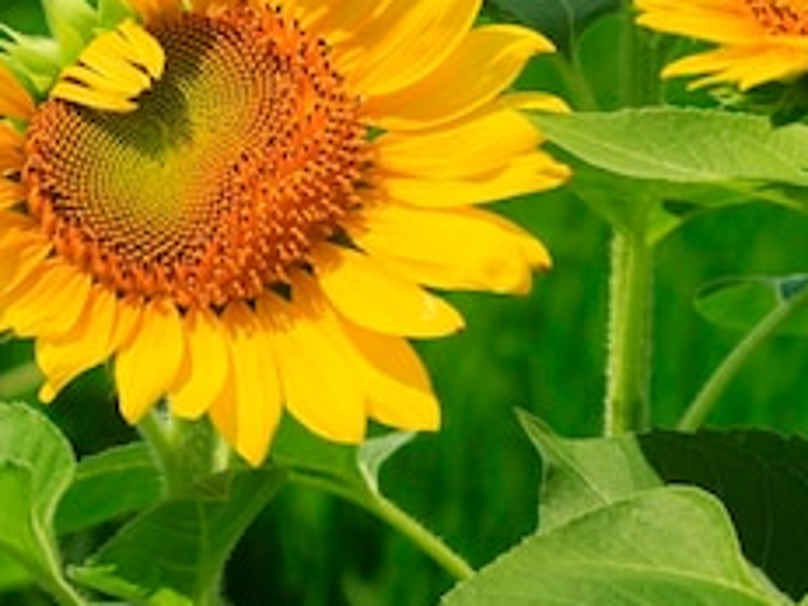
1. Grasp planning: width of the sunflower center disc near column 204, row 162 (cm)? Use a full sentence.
The breadth of the sunflower center disc near column 204, row 162 is about 7.5 cm.
